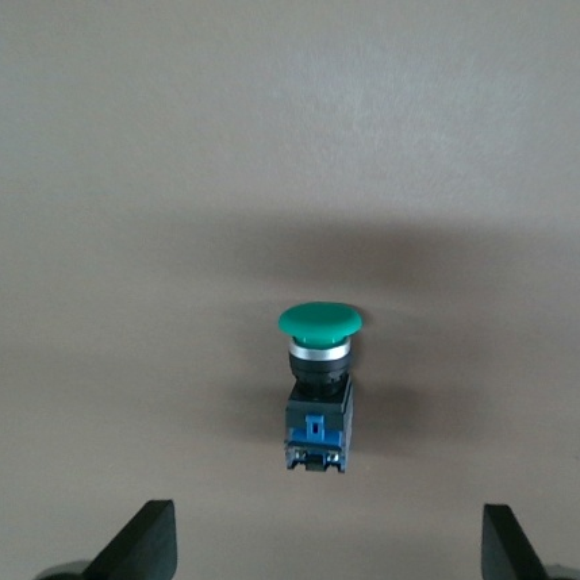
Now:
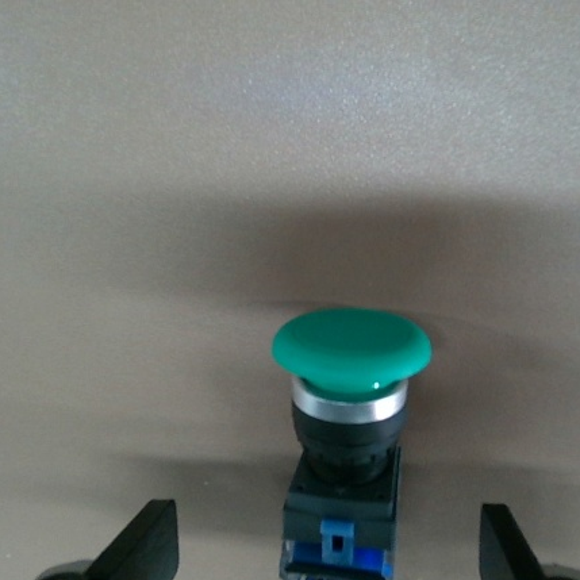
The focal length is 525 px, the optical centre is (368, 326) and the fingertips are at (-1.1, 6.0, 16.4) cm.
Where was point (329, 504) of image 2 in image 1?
[310, 405]
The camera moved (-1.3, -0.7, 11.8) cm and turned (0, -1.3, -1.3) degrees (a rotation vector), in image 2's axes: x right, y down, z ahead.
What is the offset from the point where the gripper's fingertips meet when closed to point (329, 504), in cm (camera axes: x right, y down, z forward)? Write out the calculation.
Same point in image 1: (310, 405)
Lens distortion: small
With the camera's turn undone = (310, 405) rotated by (0, 1.3, 1.3) degrees = (320, 404)
Shift in y = 404 - 504 = -100 px
Pixels from centre = 404 - 326 = 78 px
Depth = (focal length · move down - pixels from centre · move ahead) / shift = (525 · (-0.7) - 78 · 11.8) / (-100) = (-367.5 - 920.4) / (-100) = -1287.9 / (-100) = 12.9 cm
Right of the camera = (x - centre x) · depth / focal length = (329 - 368) · 12.9 / 525 = -1.0 cm
Down from the camera = (y - centre y) · depth / focal length = (504 - 326) · 12.9 / 525 = 4.4 cm
Offset = (right, down, depth) - fingertips = (-1.0, 4.4, 12.9) - (-1.1, 6.0, 16.4) = (0.1, -1.6, -3.5) cm
Between the fingers? no
